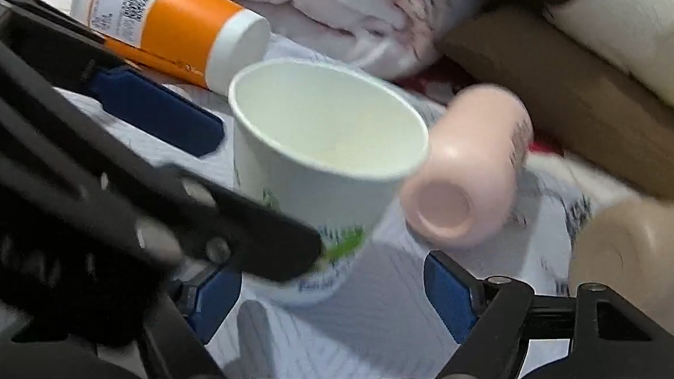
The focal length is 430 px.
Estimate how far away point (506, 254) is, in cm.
23.1
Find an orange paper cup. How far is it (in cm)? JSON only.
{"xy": [157, 18], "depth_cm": 25.6}
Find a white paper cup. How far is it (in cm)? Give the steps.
Pixel: (328, 144)
Opposite edges: (324, 63), (341, 284)
Span in the image = sqrt((341 - 324)^2 + (284 - 63)^2) = 222 px
Real span ≈ 8.9 cm
Depth = focal length * real span / span in the image = 430 * 8.9 / 222 = 17.2 cm
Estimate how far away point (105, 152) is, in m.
0.067
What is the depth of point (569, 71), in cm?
37.4
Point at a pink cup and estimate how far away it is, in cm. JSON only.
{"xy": [456, 201], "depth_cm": 20.1}
